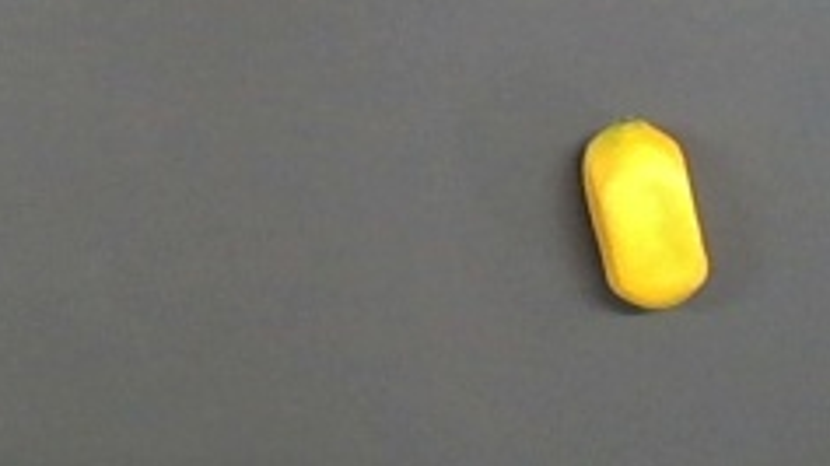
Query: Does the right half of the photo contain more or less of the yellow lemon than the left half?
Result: more
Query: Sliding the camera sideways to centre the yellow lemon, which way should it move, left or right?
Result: right
